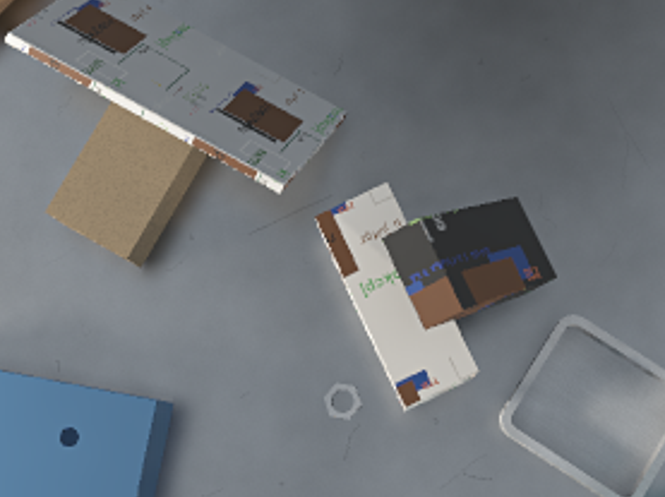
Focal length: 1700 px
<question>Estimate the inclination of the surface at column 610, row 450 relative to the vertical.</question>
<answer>90°.</answer>
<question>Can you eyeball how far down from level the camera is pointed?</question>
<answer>83°.</answer>
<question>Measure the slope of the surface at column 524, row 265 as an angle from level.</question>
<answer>61°.</answer>
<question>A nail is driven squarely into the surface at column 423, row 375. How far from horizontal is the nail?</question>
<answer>90°.</answer>
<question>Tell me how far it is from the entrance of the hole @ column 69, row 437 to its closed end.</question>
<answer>5 mm.</answer>
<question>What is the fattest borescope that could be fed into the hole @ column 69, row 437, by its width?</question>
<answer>9 mm.</answer>
